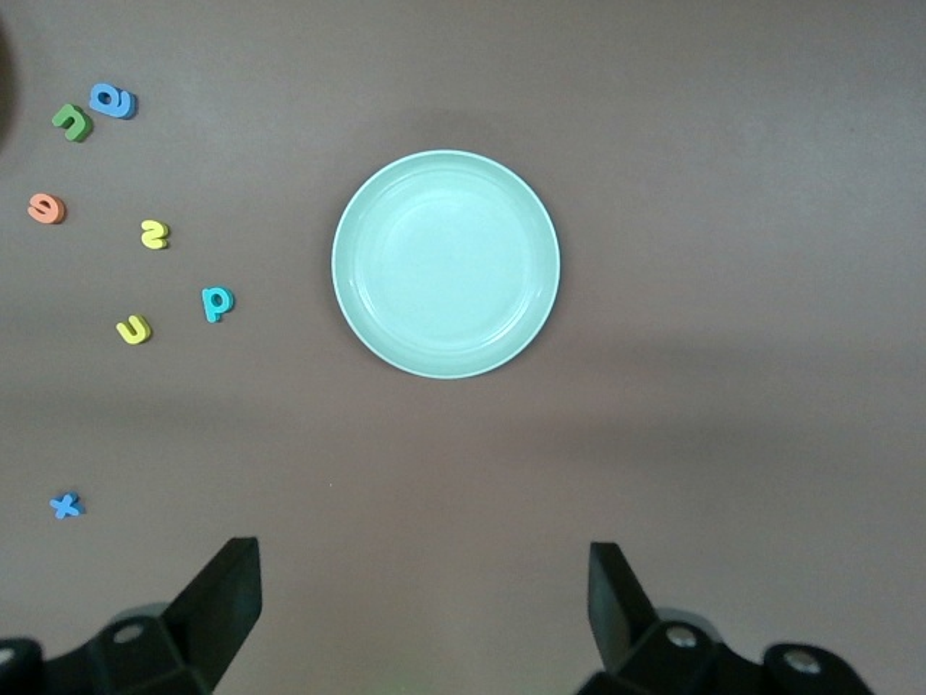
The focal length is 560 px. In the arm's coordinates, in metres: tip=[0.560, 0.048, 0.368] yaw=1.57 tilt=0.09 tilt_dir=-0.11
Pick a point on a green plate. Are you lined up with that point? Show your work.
Green plate: pixel (446, 264)
Going straight down, the gripper lands at: (454, 331)
Error right in the image ≈ -0.007 m
Error up in the image ≈ 0.063 m
Image right, in the arm's axes = (cos(yaw), sin(yaw)) = (cos(1.57), sin(1.57)) = (0.001, 1.000)
Image up, in the arm's axes = (-sin(yaw), cos(yaw)) = (-1.000, 0.001)
Move = error right × image right + error up × image up = -0.007 × (0.001, 1.000) + 0.063 × (-1.000, 0.001) = (-0.063, -0.007) m
New position = tip + move = (0.560, 0.048) + (-0.063, -0.007) = (0.497, 0.041) m
Distance to move = √((-0.063)² + (-0.007)²) = 0.063 m
Lined up (within 0.02 m)? 0.063 ≥ 0.02, so no
